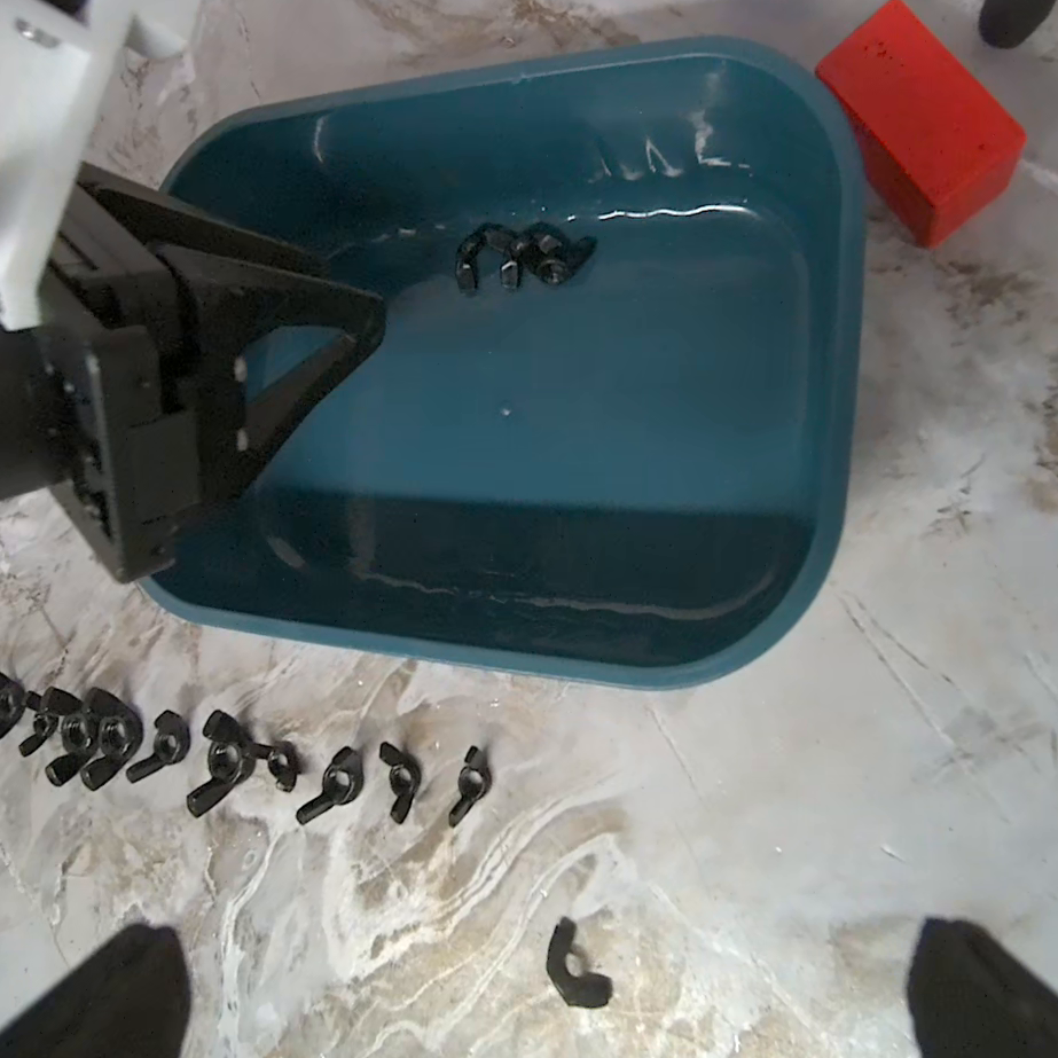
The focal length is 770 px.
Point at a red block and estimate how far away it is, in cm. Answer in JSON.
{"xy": [939, 136], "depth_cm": 21.8}
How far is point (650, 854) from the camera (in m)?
0.258
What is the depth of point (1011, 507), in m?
0.229
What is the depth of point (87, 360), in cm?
15.8
